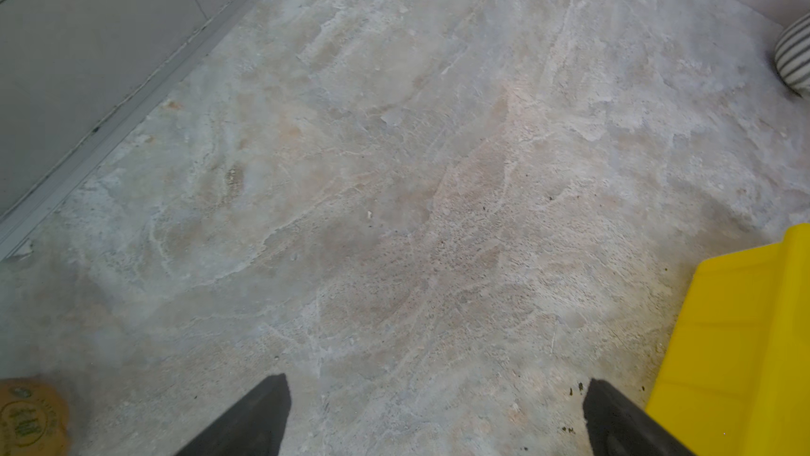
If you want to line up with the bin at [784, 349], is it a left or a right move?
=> right
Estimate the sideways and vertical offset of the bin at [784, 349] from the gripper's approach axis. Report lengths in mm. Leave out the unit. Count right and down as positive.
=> [190, 63]
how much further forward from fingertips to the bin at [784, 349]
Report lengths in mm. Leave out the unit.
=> 59
